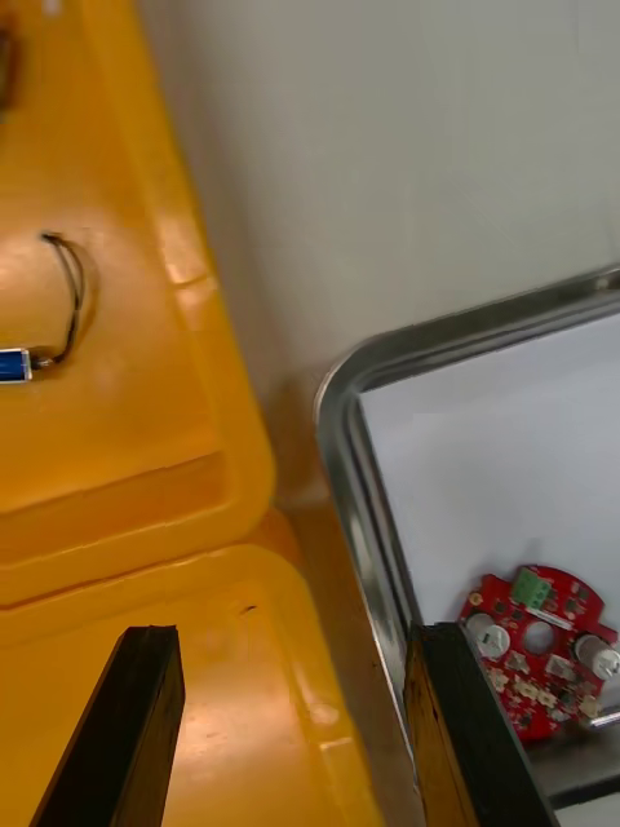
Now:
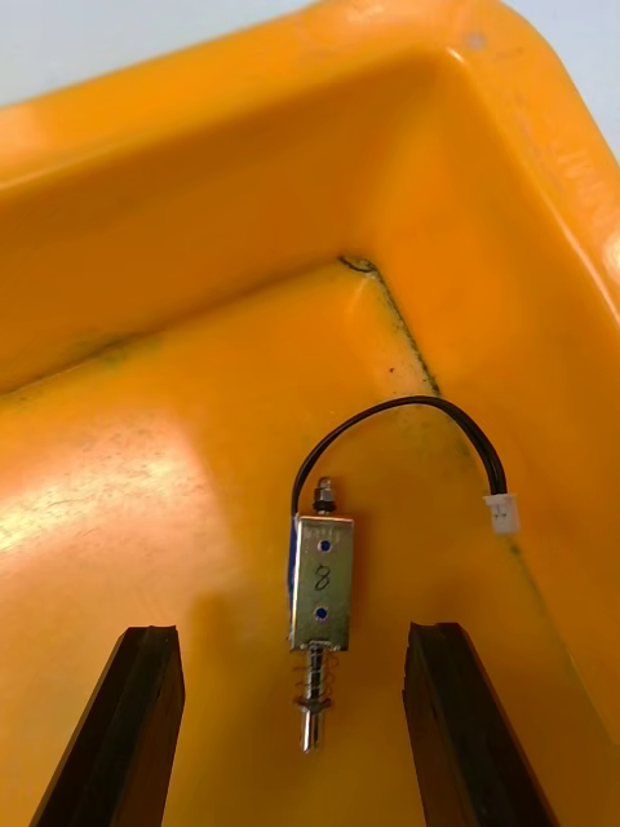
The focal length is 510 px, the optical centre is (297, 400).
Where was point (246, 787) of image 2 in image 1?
out of view
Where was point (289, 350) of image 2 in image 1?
out of view
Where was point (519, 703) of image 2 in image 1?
[111, 170]
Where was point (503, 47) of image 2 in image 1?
out of view
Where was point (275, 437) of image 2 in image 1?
out of view
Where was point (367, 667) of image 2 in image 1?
[24, 132]
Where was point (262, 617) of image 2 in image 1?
out of view
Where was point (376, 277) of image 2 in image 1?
out of view
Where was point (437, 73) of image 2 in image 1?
out of view
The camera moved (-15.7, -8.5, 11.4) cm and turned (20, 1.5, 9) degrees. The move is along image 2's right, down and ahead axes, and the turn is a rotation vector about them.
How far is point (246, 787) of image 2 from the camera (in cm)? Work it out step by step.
Match in image 1: out of view, so can't triangulate
Depth by eye ≈ 12.3 cm
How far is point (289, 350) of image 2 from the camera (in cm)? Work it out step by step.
Match in image 1: out of view, so can't triangulate
Depth by eye ≈ 14.6 cm
